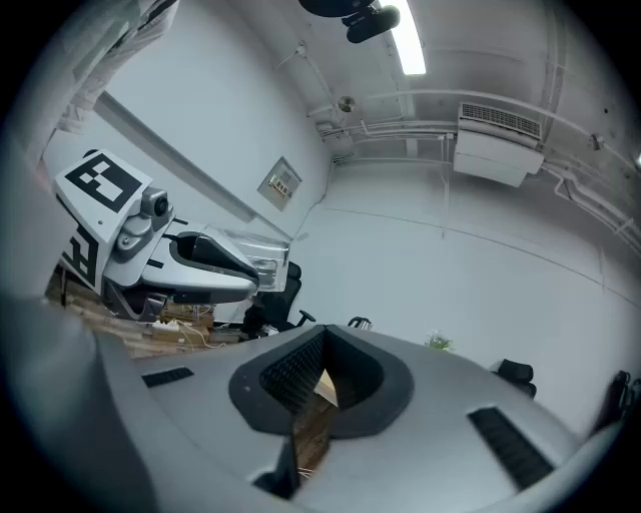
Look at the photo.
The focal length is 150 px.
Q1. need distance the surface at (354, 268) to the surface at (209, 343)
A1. The distance is about 65.3 inches.

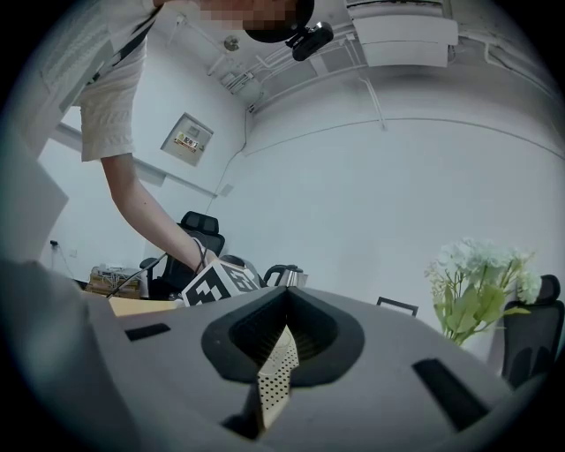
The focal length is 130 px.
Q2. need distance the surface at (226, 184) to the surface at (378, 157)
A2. The distance is about 63.3 inches.

